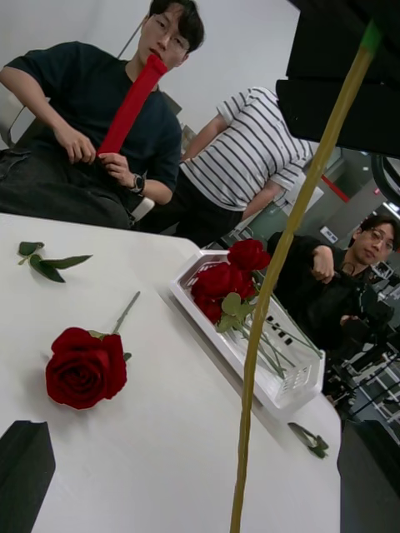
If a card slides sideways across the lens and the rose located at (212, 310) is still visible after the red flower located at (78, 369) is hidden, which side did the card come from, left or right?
Left
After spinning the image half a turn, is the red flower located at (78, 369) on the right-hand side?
Yes
